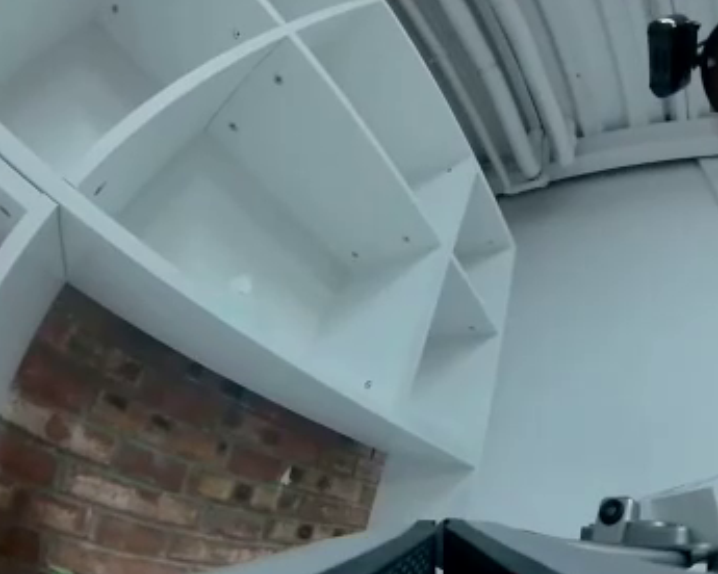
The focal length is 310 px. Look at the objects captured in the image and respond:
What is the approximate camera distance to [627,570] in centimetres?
3.7

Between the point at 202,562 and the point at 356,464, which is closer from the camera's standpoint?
the point at 202,562

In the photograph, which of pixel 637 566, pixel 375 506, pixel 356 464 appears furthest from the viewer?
pixel 356 464

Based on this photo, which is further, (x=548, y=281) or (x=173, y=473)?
(x=548, y=281)

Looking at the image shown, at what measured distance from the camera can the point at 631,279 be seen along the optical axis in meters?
0.865

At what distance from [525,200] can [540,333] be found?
0.902 meters

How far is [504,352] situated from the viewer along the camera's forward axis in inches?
40.62

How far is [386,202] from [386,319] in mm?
193

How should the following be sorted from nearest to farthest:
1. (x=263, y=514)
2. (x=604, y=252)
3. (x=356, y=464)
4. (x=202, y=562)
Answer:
(x=202, y=562)
(x=263, y=514)
(x=356, y=464)
(x=604, y=252)

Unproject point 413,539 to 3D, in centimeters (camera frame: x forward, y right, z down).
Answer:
(7.5, 1.3, 7.6)

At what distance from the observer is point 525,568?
0.158 feet

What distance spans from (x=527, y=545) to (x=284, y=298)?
576 mm

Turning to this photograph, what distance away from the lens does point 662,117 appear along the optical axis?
1.102m

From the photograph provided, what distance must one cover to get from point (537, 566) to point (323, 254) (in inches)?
25.89

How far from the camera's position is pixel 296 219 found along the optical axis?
2.128 ft

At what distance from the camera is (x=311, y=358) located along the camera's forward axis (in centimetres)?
59.5

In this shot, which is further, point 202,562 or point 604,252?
point 604,252

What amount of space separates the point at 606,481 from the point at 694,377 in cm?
40.4

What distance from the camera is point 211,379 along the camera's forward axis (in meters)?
0.536

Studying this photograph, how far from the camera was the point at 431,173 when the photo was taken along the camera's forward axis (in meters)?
0.793

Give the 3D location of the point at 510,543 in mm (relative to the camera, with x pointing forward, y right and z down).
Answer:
(61, 40, 71)

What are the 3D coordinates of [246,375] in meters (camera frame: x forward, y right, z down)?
(0.434, -0.160, 0.117)

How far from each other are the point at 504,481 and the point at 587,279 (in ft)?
2.657
